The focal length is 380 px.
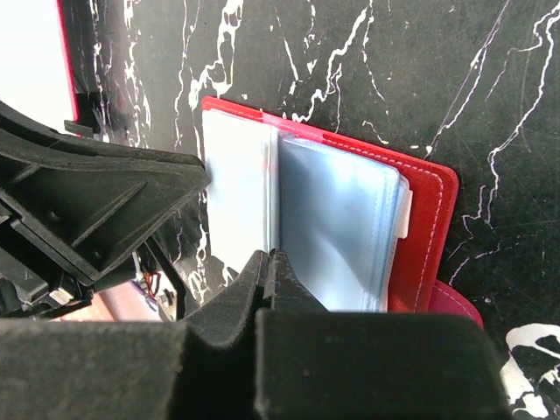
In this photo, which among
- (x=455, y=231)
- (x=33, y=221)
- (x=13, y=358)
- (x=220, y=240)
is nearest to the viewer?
(x=13, y=358)

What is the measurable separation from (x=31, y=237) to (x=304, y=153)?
0.437ft

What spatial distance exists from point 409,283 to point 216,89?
0.148 meters

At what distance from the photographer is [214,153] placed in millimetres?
214

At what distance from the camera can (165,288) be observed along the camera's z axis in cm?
39.5

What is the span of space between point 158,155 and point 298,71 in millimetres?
96

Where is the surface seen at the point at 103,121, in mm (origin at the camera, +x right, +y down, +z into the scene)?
(-192, -97, 417)

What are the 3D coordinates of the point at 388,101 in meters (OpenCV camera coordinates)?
(0.037, -0.037, 0.130)

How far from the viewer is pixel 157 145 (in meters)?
0.312

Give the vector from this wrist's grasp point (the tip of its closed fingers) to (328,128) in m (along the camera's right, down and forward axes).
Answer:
(0.024, -0.053, 0.007)

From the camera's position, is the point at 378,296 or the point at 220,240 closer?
the point at 378,296

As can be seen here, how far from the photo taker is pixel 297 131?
0.556 feet

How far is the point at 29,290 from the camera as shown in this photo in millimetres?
181

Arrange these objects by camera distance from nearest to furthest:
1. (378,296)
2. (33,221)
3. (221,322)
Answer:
(221,322) → (378,296) → (33,221)

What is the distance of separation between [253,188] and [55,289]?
0.353ft

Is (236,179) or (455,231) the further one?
(236,179)

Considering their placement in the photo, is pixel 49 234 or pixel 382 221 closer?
pixel 382 221

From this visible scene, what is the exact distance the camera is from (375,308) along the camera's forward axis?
0.151 m

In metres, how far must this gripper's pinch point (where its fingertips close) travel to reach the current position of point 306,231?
0.032

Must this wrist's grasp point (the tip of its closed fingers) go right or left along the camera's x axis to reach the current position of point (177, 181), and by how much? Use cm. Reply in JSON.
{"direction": "left", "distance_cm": 5.2}

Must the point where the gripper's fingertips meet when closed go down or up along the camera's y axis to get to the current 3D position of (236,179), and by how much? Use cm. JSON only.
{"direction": "up", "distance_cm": 3.5}

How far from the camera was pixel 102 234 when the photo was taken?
206mm

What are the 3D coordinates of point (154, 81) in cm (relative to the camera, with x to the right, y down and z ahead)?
(-9.2, -9.4, 28.1)

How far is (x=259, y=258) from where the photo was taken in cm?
13.1

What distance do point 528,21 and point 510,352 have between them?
0.097 metres

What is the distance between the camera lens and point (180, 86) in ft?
0.818

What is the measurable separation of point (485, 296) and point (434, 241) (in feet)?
0.076
